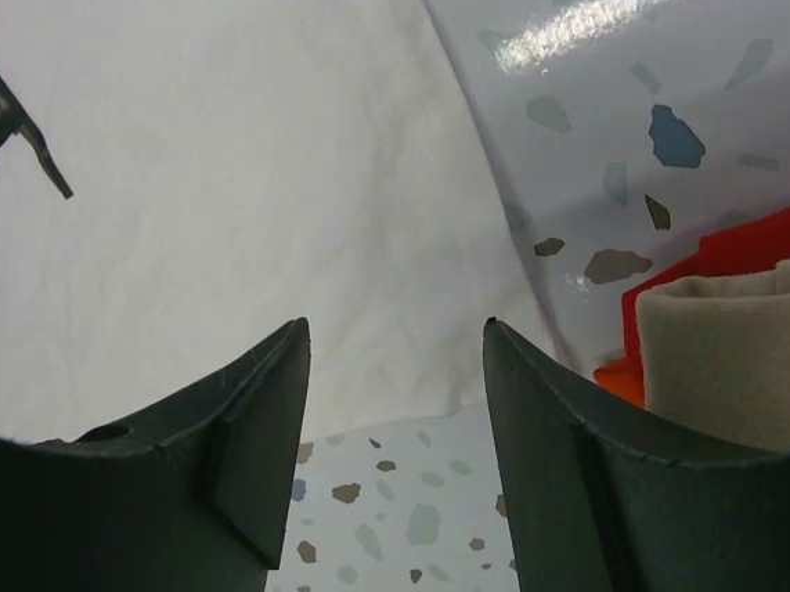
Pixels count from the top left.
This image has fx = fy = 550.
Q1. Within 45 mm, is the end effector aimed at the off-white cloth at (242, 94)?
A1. No

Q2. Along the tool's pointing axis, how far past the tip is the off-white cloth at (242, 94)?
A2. About 108 mm along the axis.

